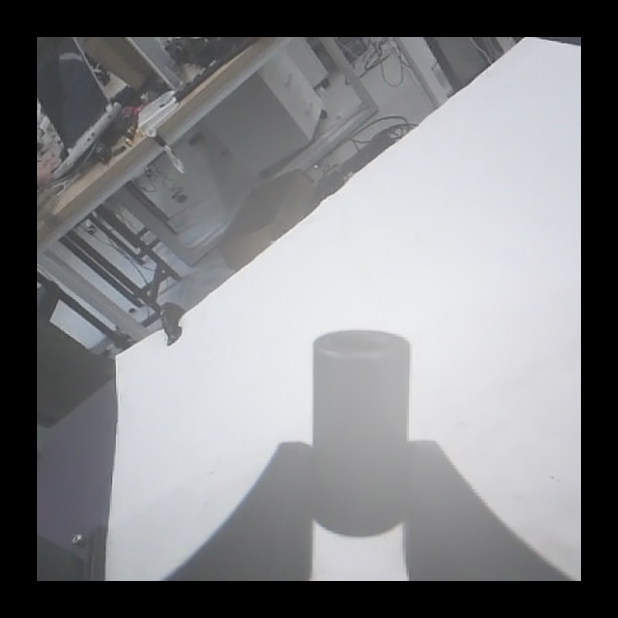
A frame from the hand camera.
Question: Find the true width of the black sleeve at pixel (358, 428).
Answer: 17 mm

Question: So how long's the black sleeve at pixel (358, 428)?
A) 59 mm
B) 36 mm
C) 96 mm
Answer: B)

